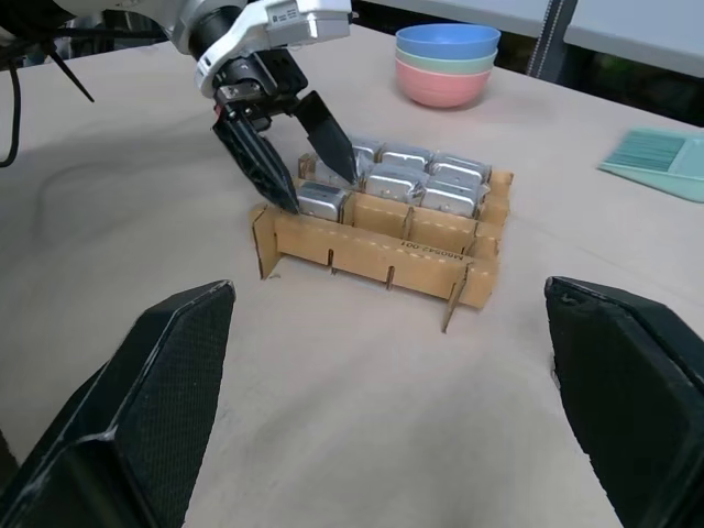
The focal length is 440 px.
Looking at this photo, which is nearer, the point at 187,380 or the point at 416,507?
the point at 187,380

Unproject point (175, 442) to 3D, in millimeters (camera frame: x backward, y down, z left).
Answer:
(-69, 29, 27)

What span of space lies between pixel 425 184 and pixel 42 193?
0.346 metres

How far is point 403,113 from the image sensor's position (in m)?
0.562

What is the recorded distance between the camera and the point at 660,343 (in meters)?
0.066

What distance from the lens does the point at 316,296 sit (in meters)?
0.318

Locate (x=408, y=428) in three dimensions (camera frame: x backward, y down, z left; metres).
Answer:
(-0.248, 0.094, -0.035)

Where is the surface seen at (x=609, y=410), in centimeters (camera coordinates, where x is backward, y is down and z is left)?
(-7.3, 2.5, -4.5)

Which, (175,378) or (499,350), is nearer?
(175,378)

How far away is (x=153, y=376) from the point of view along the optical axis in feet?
0.208

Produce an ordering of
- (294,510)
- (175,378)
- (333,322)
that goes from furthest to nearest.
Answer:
(333,322) > (294,510) > (175,378)

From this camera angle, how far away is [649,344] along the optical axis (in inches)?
2.61

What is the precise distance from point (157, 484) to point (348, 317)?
9.59 inches

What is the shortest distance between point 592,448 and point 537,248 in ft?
1.032

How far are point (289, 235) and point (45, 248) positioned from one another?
0.666 feet

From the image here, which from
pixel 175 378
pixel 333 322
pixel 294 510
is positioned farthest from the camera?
pixel 333 322

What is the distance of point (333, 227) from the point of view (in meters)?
0.312

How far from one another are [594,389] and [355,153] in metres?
0.316

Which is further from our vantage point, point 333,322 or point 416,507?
point 333,322

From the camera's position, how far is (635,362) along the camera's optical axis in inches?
2.63

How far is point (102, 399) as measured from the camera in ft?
0.193

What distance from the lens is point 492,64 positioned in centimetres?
52.7
